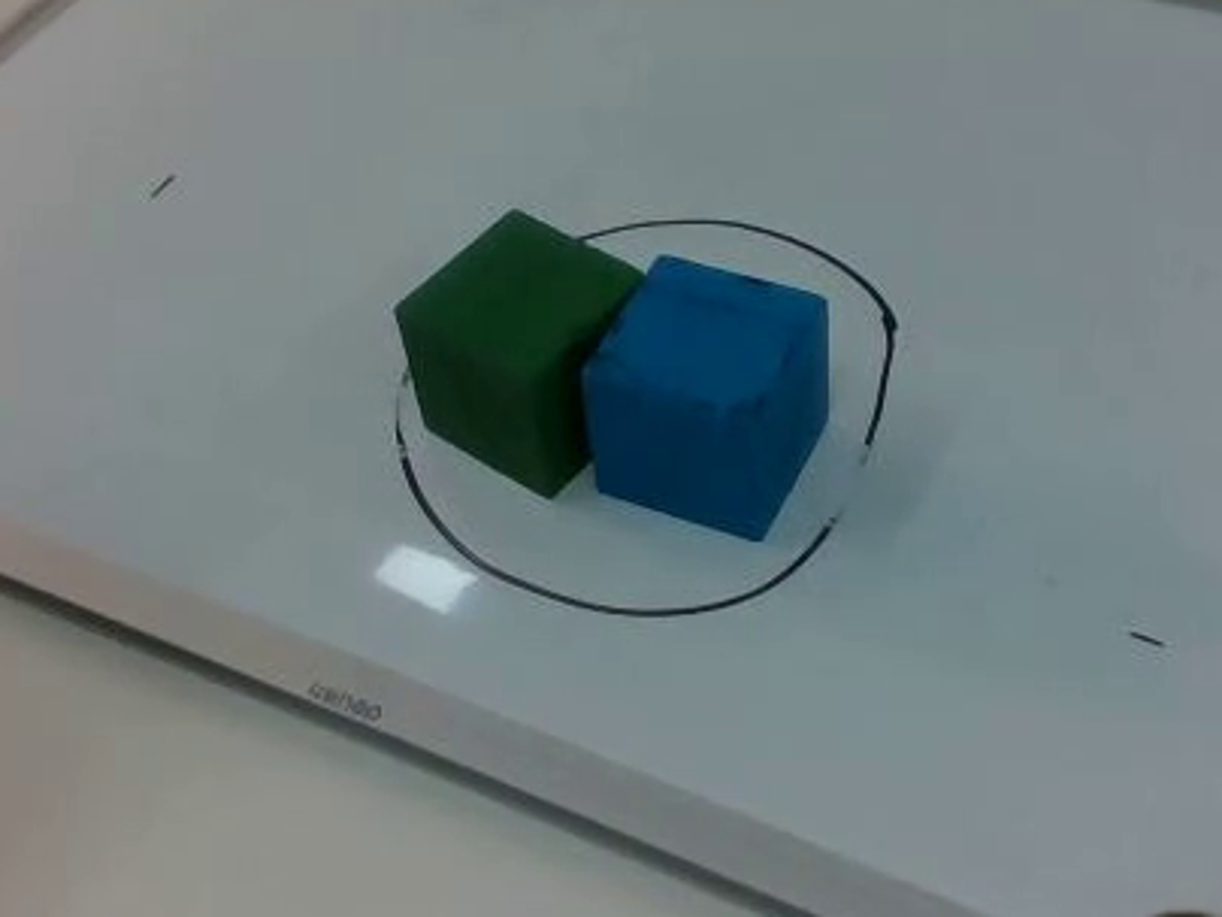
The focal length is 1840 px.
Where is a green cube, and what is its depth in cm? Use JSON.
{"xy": [503, 325], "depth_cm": 49.9}
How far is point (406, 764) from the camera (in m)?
0.475
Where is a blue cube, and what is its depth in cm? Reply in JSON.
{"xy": [703, 385], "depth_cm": 47.4}
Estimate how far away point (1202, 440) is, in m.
0.520
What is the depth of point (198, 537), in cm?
52.7
